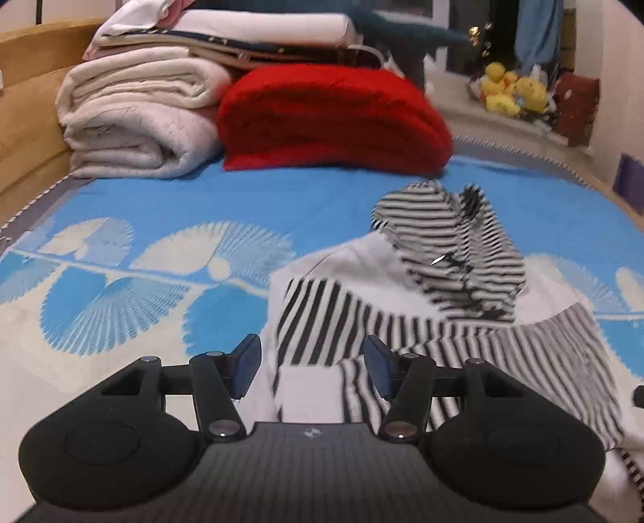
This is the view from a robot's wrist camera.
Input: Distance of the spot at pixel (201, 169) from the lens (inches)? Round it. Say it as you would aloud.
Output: twenty-nine inches
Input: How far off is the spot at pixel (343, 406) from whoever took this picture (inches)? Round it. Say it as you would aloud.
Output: ten inches
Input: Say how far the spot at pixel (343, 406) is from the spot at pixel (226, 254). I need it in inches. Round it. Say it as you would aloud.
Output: twelve inches
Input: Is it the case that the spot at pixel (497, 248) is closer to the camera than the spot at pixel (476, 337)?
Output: no
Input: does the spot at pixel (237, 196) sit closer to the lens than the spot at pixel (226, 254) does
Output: no
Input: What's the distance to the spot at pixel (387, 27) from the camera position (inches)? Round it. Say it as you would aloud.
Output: twenty-five inches
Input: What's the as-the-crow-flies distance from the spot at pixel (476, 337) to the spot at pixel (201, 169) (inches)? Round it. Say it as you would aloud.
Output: twenty-nine inches
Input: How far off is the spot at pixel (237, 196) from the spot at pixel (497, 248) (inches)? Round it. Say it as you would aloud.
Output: twenty inches
